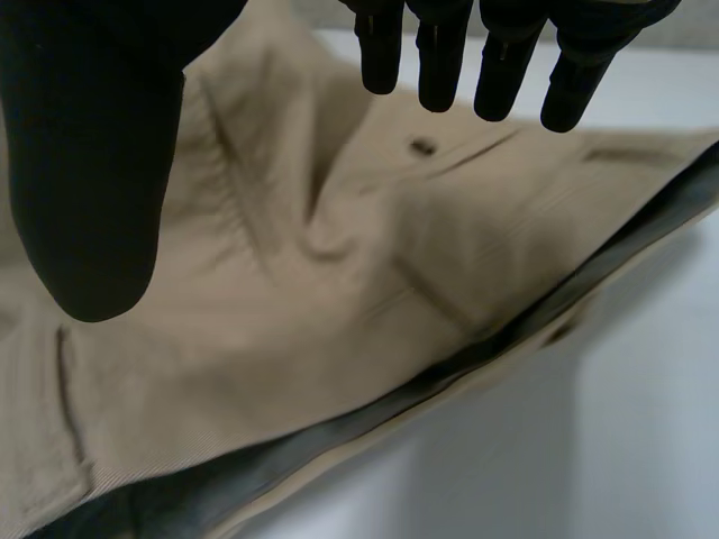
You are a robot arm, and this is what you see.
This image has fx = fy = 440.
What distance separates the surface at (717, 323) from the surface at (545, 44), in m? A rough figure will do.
0.54
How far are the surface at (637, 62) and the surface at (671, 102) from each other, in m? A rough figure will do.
0.17
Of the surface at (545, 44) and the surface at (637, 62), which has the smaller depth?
surface at (637, 62)
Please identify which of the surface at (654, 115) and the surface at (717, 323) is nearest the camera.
surface at (717, 323)
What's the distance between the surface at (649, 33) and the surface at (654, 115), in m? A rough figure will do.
0.28
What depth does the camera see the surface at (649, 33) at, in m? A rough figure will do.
0.59
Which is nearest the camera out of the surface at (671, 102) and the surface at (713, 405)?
surface at (713, 405)
